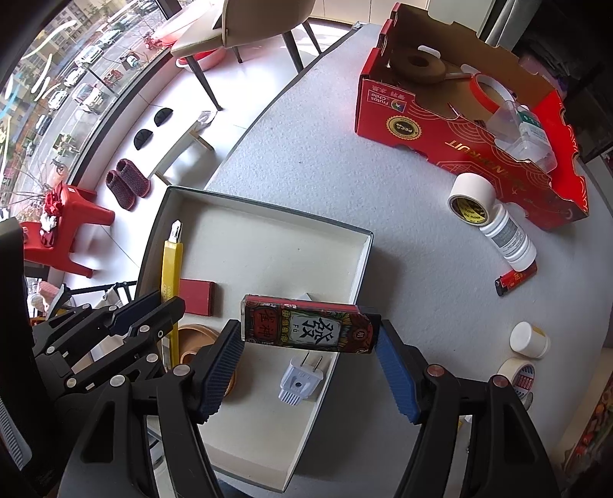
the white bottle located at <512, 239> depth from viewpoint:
0.173 m
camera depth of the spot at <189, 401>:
0.061 m
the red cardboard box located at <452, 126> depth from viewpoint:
0.153 m
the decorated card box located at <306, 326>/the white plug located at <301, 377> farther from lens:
The white plug
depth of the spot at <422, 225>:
0.219 m
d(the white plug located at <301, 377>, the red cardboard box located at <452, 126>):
0.260 m
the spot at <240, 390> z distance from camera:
0.211 m
